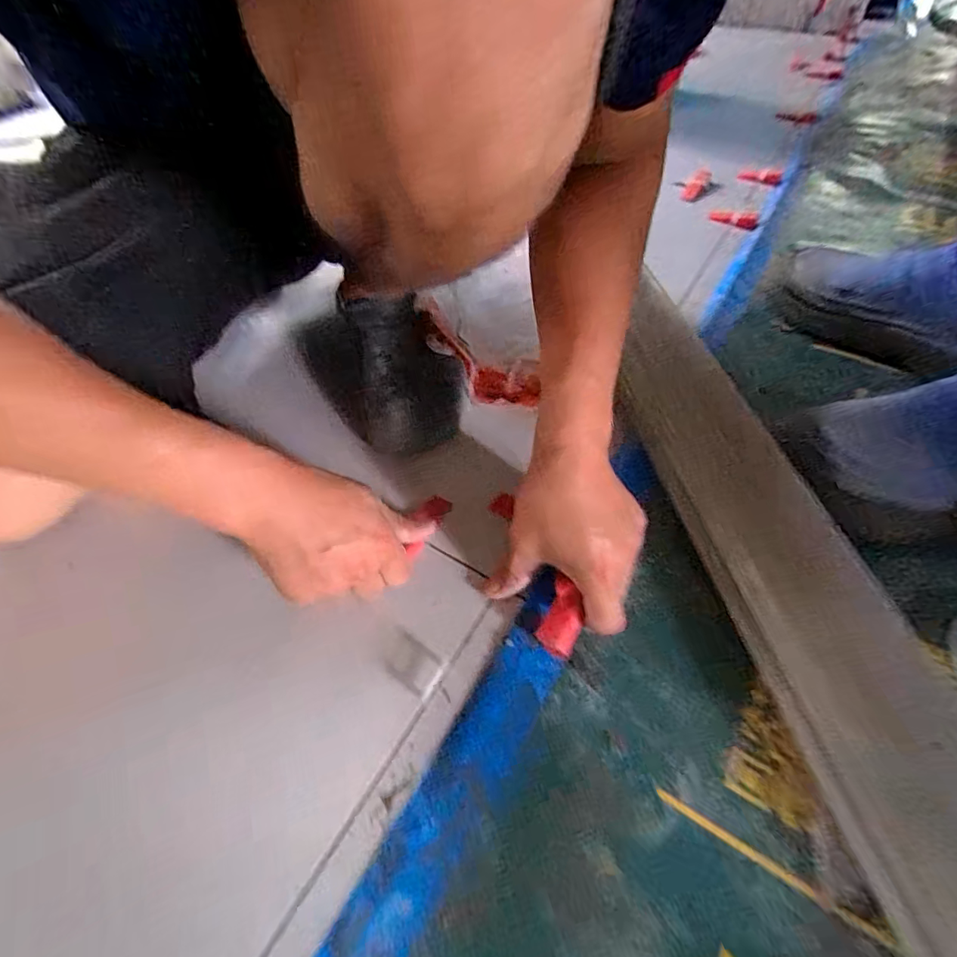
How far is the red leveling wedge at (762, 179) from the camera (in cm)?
76.3
